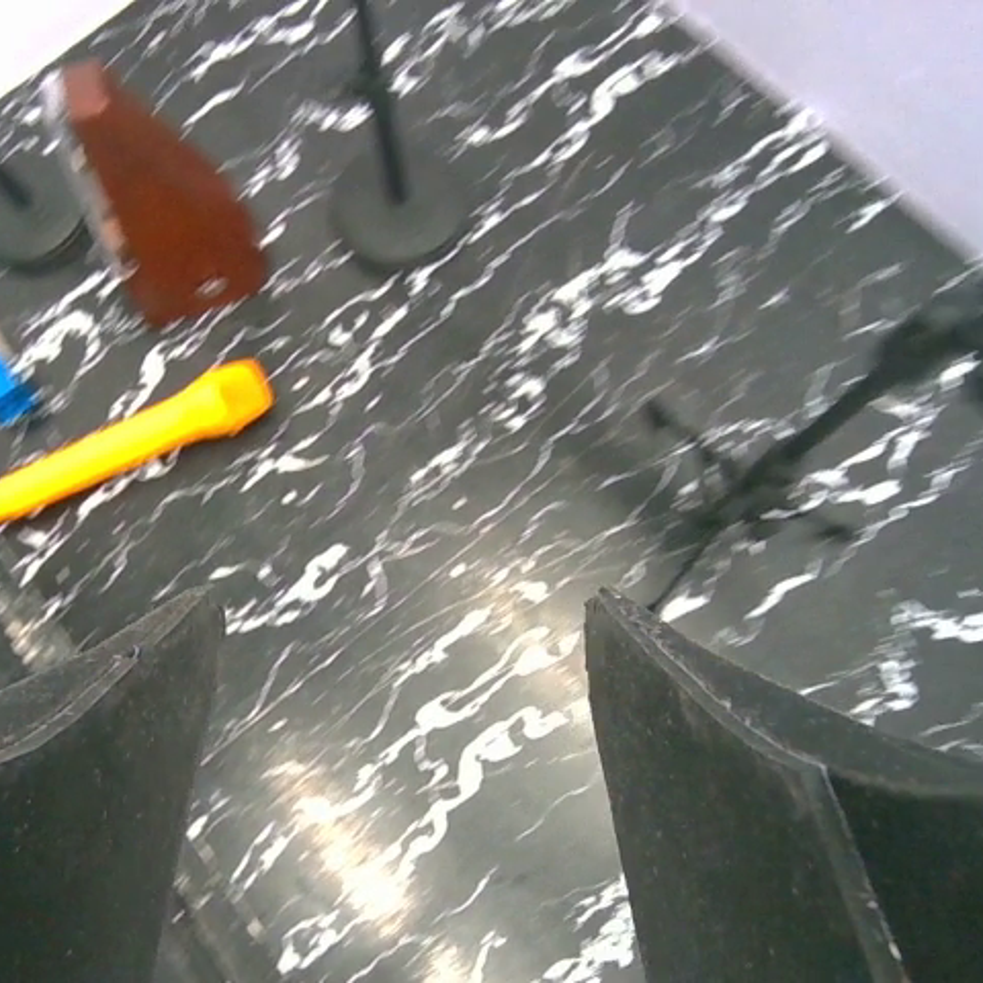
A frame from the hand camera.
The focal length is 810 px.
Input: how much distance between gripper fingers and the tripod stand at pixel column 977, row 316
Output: Approximately 8.7 inches
